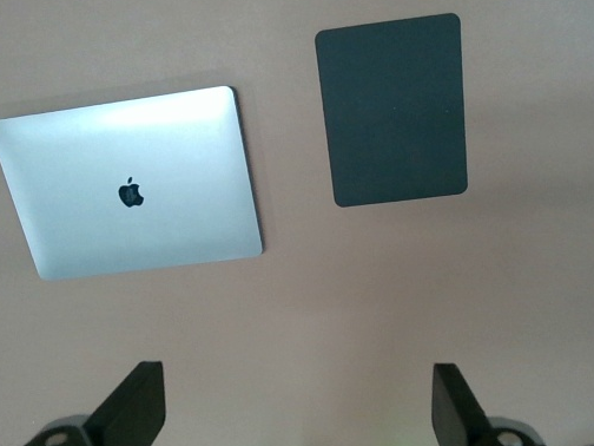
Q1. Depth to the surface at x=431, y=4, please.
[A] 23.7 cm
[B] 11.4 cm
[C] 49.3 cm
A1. C

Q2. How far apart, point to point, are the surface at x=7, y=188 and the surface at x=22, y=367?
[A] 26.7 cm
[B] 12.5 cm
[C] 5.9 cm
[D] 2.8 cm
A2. A

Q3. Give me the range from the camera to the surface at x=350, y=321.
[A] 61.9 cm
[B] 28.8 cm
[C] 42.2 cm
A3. A

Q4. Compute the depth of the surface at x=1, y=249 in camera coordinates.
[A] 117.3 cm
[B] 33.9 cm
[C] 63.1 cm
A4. C

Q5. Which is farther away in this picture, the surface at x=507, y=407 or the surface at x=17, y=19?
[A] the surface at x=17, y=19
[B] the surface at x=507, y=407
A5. B

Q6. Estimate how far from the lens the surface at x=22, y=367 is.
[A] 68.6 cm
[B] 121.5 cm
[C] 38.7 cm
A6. A

